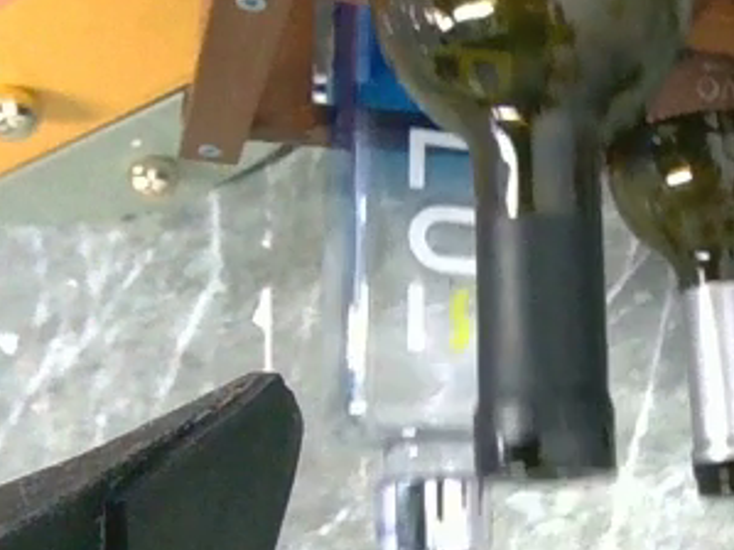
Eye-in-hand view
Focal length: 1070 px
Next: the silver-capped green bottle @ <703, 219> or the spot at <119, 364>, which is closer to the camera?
The silver-capped green bottle @ <703, 219>
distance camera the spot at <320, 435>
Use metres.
0.527 metres
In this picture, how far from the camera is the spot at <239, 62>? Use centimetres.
32.2 centimetres
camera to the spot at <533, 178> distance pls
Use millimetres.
223 millimetres
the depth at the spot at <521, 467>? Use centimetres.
21.2 centimetres
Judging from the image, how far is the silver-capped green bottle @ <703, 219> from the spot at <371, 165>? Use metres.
0.112 metres
